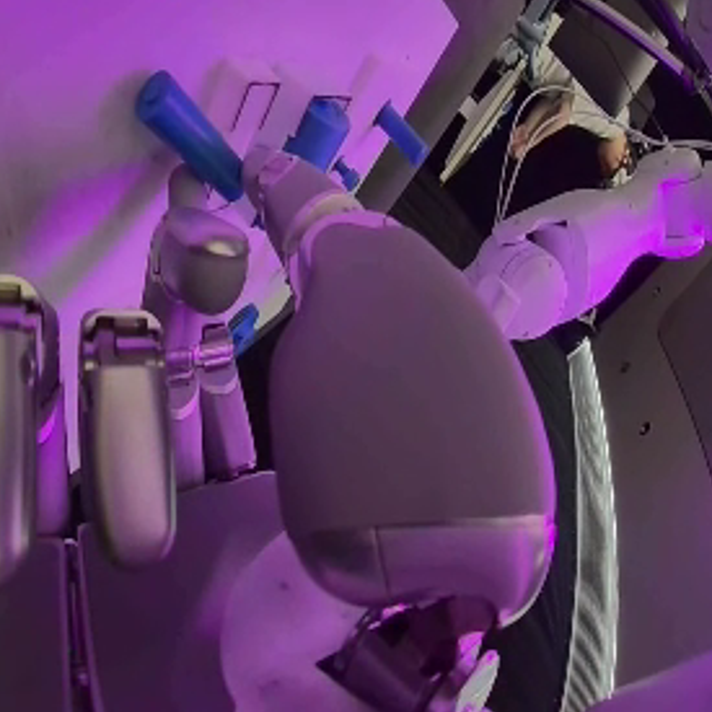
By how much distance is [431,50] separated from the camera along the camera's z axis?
25.2 centimetres

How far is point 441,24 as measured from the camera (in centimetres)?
23.3

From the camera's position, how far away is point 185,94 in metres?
0.08

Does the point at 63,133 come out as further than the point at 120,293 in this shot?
No

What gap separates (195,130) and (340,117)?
75 millimetres

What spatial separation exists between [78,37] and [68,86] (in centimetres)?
1.1

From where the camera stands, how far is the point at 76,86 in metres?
0.06

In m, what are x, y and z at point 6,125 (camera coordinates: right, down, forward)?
(-0.079, -0.041, 0.044)

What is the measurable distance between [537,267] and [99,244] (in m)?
0.37

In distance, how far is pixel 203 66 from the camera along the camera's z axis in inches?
3.44

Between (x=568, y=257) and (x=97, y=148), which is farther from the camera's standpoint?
(x=568, y=257)

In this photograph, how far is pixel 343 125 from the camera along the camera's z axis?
0.462 ft

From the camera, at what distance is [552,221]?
356mm

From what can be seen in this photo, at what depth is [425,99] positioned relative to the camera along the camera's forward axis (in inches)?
13.95

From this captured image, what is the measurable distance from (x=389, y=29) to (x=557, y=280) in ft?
0.90

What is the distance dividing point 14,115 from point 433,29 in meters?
0.28

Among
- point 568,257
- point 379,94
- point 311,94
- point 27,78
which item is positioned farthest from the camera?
point 568,257

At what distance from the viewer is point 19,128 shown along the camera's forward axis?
48mm

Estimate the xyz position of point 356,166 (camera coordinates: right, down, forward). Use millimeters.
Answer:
(4, -131, 288)

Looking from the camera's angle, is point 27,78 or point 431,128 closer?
point 27,78

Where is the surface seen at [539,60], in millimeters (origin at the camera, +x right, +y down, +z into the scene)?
(789, -851, 1102)

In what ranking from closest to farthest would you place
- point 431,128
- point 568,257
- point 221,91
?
point 221,91, point 568,257, point 431,128

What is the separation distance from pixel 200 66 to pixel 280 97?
0.04 m
